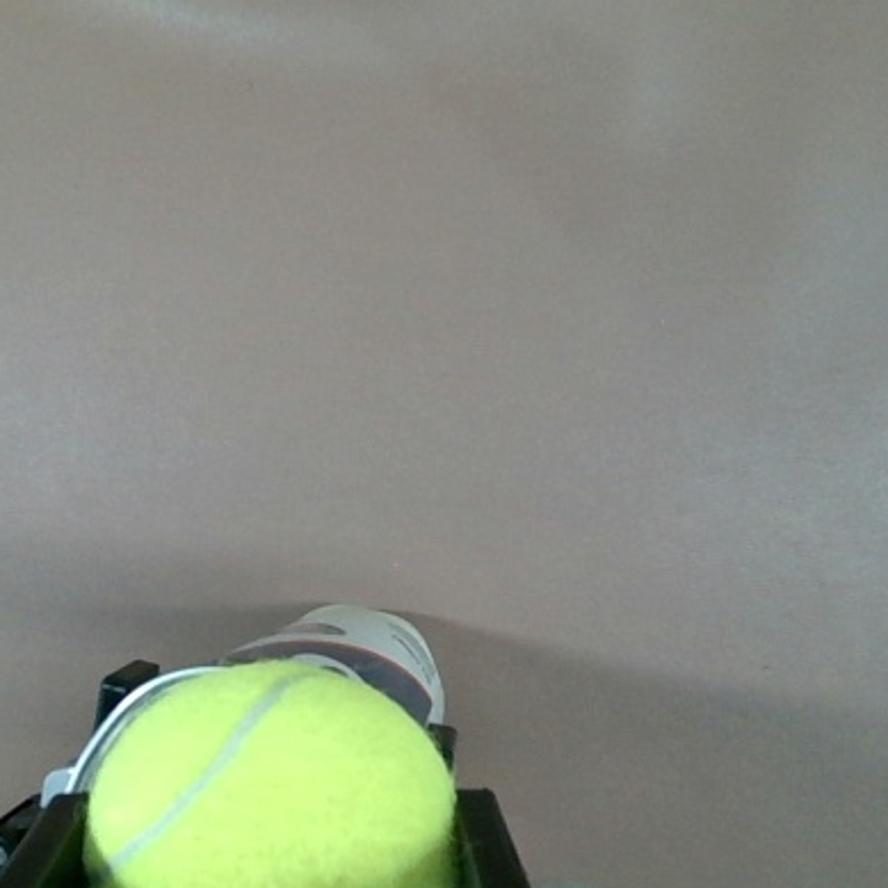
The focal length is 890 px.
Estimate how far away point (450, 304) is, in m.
0.390
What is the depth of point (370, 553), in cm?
39.3
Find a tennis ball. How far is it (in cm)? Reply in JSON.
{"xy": [272, 861], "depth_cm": 12.1}
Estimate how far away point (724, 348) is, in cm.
36.6
